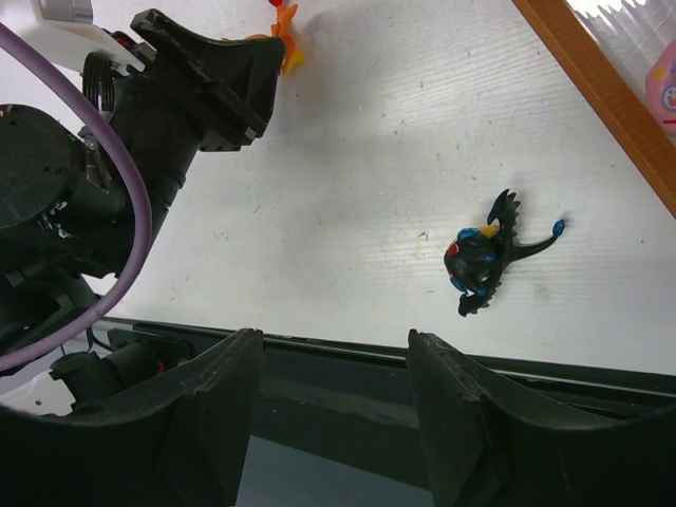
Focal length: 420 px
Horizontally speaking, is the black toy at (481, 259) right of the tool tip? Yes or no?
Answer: yes
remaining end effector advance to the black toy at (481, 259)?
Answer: Looks like 3.5 inches.
